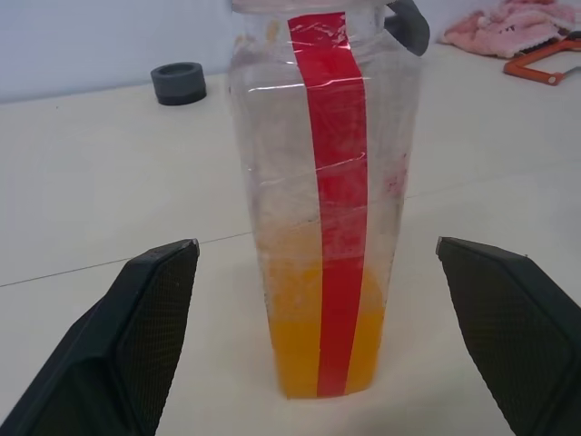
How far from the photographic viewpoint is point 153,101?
0.444 meters

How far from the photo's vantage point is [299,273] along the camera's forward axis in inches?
4.19

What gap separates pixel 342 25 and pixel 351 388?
0.423 feet

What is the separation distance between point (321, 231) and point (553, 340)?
56 mm

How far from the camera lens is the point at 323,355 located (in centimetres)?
12.7

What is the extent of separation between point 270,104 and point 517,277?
6.5 cm

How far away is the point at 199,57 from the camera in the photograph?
19.94 inches

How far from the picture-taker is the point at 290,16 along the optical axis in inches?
3.46

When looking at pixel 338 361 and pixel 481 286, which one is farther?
pixel 338 361

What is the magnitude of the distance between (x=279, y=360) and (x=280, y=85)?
0.096 metres

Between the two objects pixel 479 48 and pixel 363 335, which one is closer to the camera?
pixel 363 335

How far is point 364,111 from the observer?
8.3 cm

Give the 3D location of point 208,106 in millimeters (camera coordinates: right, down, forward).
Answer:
(-96, -134, 422)

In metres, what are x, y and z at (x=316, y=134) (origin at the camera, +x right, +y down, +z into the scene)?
(0.006, -0.021, 0.087)

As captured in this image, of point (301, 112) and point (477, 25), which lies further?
point (477, 25)

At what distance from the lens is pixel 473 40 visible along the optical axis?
0.528 m

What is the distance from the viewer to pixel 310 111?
84 mm

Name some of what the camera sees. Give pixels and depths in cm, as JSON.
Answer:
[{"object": "orange drink", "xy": [324, 349], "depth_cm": 12.5}]
